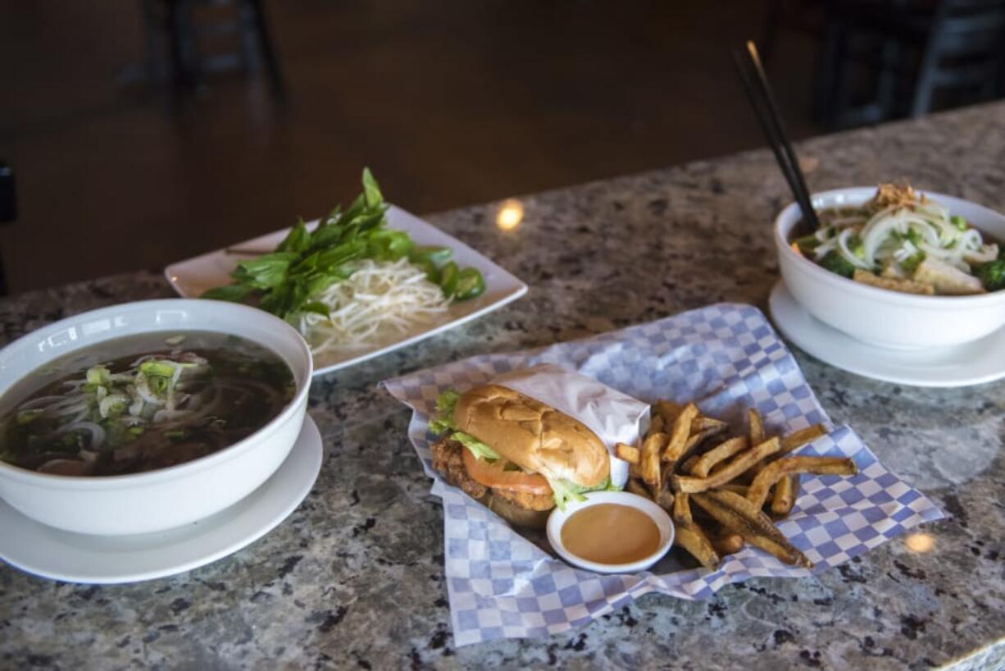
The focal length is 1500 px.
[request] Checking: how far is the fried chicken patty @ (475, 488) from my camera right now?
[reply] I'd say 97.2 centimeters.
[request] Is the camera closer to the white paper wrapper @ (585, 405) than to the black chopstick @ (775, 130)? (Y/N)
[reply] Y.
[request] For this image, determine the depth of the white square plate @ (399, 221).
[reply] Maybe 134.2 centimeters.
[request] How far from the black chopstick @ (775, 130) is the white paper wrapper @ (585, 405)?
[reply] Around 35.1 centimeters, point to point.
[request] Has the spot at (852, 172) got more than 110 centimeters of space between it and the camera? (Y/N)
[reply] Y.
